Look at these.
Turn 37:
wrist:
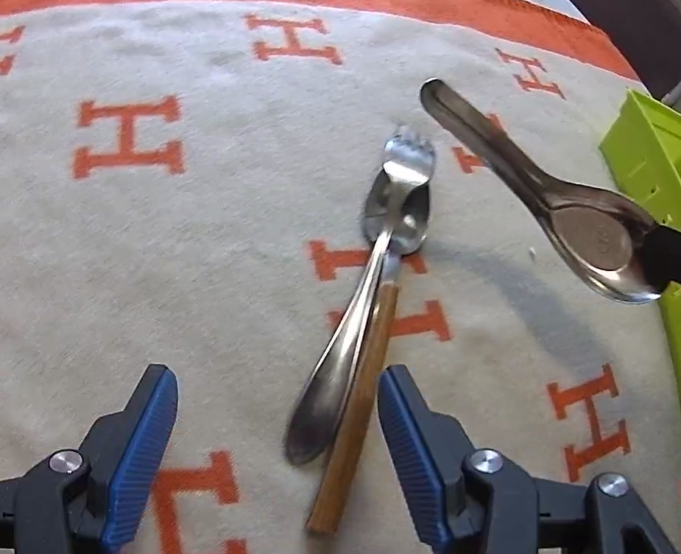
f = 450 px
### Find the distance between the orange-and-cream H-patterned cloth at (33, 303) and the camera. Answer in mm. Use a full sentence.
Measured from the camera, the orange-and-cream H-patterned cloth at (33, 303) is 128 mm away.

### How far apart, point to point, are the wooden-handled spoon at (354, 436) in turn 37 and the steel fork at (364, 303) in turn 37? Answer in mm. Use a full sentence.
The 3D distance between the wooden-handled spoon at (354, 436) in turn 37 and the steel fork at (364, 303) in turn 37 comes to 47 mm.

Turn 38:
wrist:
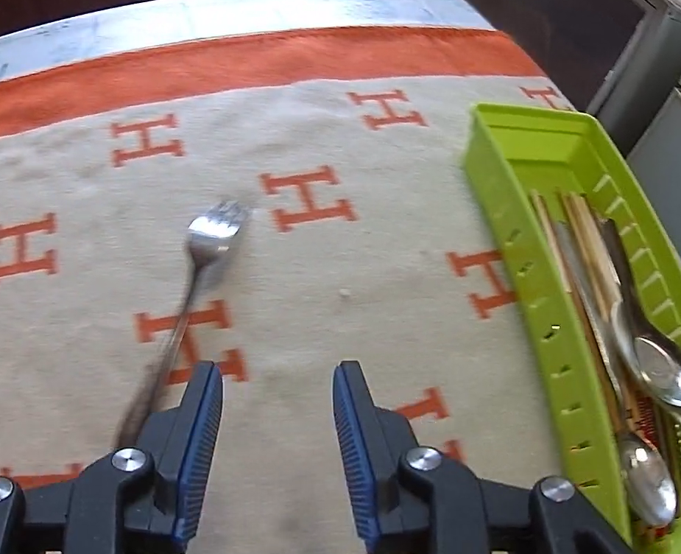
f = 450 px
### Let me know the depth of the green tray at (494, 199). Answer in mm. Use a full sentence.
From the lens, the green tray at (494, 199) is about 265 mm away.

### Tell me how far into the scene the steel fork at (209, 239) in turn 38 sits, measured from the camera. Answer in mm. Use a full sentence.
The distance between the lens and the steel fork at (209, 239) in turn 38 is 221 mm.

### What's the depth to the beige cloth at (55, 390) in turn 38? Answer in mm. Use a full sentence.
From where the picture was taken, the beige cloth at (55, 390) in turn 38 is about 184 mm away.

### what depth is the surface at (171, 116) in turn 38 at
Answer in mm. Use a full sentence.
Looking through the camera, the surface at (171, 116) in turn 38 is about 283 mm away.

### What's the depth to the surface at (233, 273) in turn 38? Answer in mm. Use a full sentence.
The surface at (233, 273) in turn 38 is at a depth of 233 mm.

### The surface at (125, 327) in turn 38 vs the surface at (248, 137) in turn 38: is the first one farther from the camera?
No

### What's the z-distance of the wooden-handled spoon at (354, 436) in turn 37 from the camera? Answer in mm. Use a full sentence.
The depth of the wooden-handled spoon at (354, 436) in turn 37 is 137 mm.

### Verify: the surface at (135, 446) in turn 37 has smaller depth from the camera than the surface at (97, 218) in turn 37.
Yes

